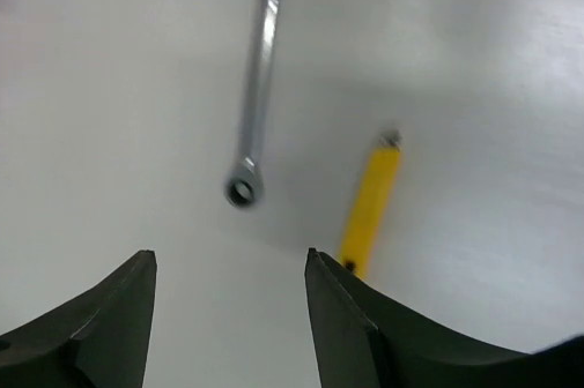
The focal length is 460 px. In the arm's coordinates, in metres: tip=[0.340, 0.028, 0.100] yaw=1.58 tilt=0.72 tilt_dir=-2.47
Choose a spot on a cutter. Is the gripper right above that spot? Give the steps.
Cutter: pixel (371, 201)
Where the gripper would land: (329, 179)
Error right in the picture ≈ 0.024 m
Error up in the picture ≈ -0.007 m
Picture right, in the arm's axes = (cos(yaw), sin(yaw)) = (cos(1.58), sin(1.58)) = (-0.009, 1.000)
Picture up, in the arm's axes = (-sin(yaw), cos(yaw)) = (-1.000, -0.009)
Move = error right × picture right + error up × picture up = 0.024 × (-0.009, 1.000) + (-0.007) × (-1.000, -0.009) = (0.007, 0.024) m
Goal = tip + move = (0.340, 0.028) + (0.007, 0.024) = (0.347, 0.052) m
Distance to move = √(0.007² + 0.024²) = 0.025 m
Lined up (within 0.02 m)? 0.025 ≥ 0.02, so no
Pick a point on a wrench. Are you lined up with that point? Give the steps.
Wrench: pixel (257, 91)
Where the gripper would land: (329, 179)
Error right in the picture ≈ -0.042 m
Error up in the picture ≈ 0.044 m
Picture right, in the arm's axes = (cos(yaw), sin(yaw)) = (cos(1.58), sin(1.58)) = (-0.009, 1.000)
Picture up, in the arm's axes = (-sin(yaw), cos(yaw)) = (-1.000, -0.009)
Move = error right × picture right + error up × picture up = -0.042 × (-0.009, 1.000) + 0.044 × (-1.000, -0.009) = (-0.044, -0.042) m
Goal = tip + move = (0.340, 0.028) + (-0.044, -0.042) = (0.296, -0.014) m
Distance to move = √((-0.044)² + (-0.042)²) = 0.061 m
Lined up (within 0.02 m)? 0.061 ≥ 0.02, so no
